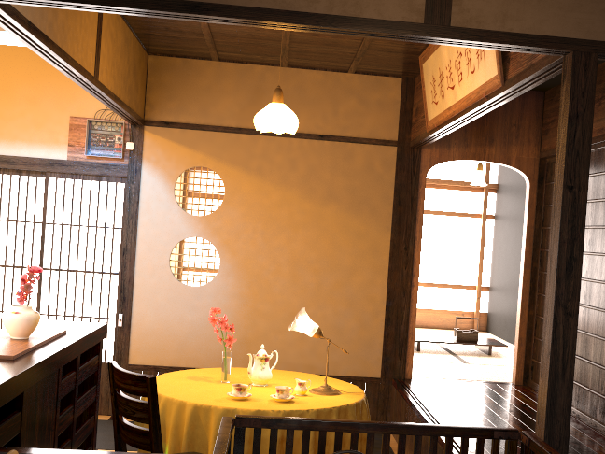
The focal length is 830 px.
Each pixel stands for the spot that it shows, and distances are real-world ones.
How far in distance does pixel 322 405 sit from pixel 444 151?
10.6ft

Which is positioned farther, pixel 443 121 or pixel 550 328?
pixel 443 121

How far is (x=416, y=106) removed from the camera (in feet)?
22.7

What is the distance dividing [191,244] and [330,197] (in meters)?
11.1

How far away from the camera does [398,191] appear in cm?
711

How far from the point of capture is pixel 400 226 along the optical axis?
7.11 m

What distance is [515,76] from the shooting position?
400 centimetres

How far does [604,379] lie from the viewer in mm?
5484

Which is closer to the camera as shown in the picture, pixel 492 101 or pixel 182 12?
pixel 182 12

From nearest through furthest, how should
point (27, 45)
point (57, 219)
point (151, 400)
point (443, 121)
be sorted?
1. point (151, 400)
2. point (27, 45)
3. point (443, 121)
4. point (57, 219)

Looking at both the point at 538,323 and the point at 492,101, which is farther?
the point at 538,323

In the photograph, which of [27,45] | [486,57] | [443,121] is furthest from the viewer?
[443,121]

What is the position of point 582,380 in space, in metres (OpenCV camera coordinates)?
(2.03, 1.11, 5.87)

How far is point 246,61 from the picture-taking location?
7.02 metres

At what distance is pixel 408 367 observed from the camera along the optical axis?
23.3ft

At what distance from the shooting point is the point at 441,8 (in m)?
3.21

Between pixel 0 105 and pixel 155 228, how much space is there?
161 cm

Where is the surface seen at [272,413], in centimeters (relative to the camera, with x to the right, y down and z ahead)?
(-16, 99, 439)

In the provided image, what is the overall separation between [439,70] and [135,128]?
8.92 ft

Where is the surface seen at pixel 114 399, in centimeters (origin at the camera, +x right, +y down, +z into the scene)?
(-91, 84, 406)

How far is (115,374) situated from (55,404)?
52 cm

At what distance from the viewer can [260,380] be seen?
5.02m

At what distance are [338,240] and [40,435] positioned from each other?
355 cm
